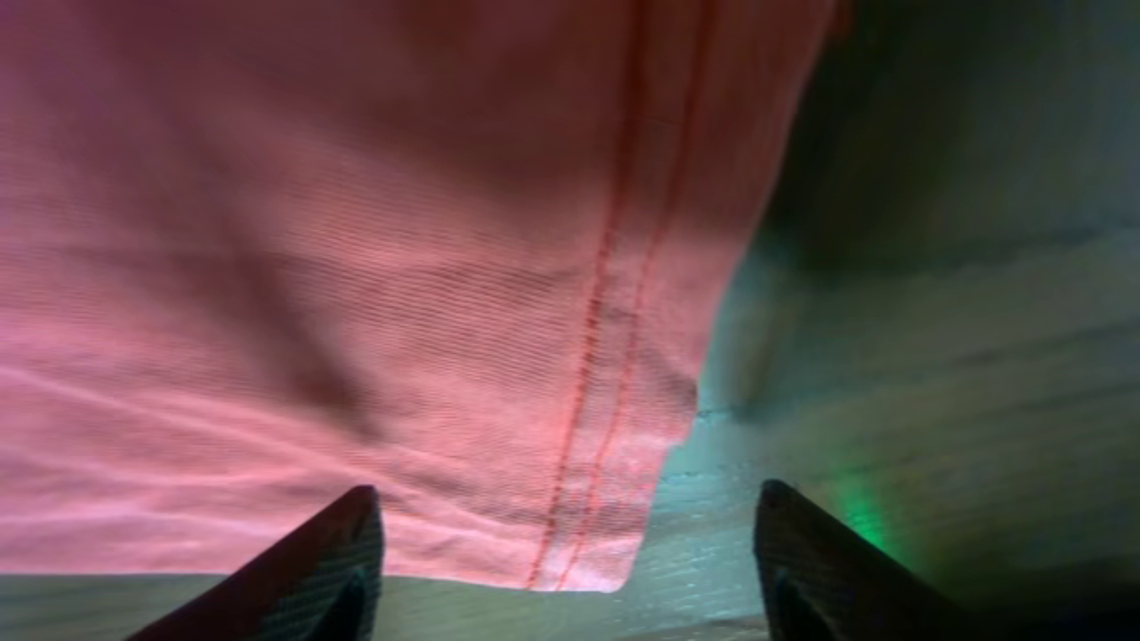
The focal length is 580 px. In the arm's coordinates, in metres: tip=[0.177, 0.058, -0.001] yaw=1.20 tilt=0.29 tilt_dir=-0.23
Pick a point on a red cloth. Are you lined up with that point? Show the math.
Red cloth: at (378, 212)
Where the gripper would land: (560, 456)
Offset right in the picture: about -0.023 m
Offset up in the picture: about 0.051 m
Picture right, in the arm's axes = (cos(yaw), sin(yaw)) = (cos(1.20), sin(1.20)) = (0.362, 0.932)
Picture up, in the arm's axes = (-sin(yaw), cos(yaw)) = (-0.932, 0.362)
Move = offset right * picture right + offset up * picture up = -0.023 * (0.362, 0.932) + 0.051 * (-0.932, 0.362) = (-0.056, -0.003) m
New position = tip + move = (0.177, 0.058) + (-0.056, -0.003) = (0.121, 0.055) m
Length of the move = sqrt((-0.056)^2 + (-0.003)^2) = 0.056 m
Lined up (within 0.02 m)? 0.056 >= 0.02, so no
